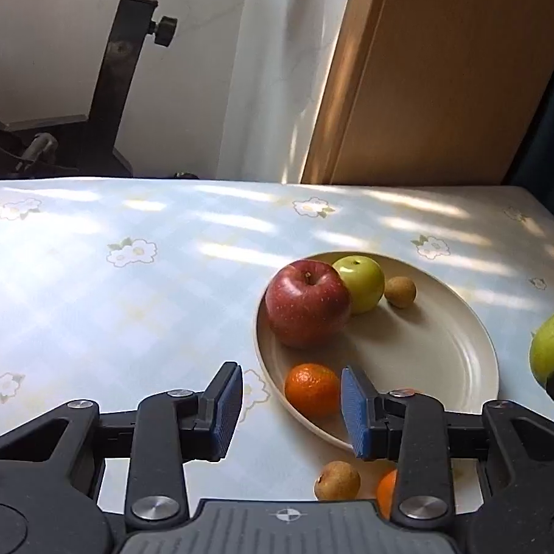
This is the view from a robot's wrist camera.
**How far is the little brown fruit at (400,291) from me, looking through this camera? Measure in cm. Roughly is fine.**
38 centimeters

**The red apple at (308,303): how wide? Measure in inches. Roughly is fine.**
2 inches

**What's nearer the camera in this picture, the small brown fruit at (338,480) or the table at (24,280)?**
the small brown fruit

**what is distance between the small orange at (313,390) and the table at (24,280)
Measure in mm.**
249 millimeters

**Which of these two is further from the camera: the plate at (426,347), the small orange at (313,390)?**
the plate

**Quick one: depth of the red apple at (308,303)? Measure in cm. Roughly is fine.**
30 centimeters

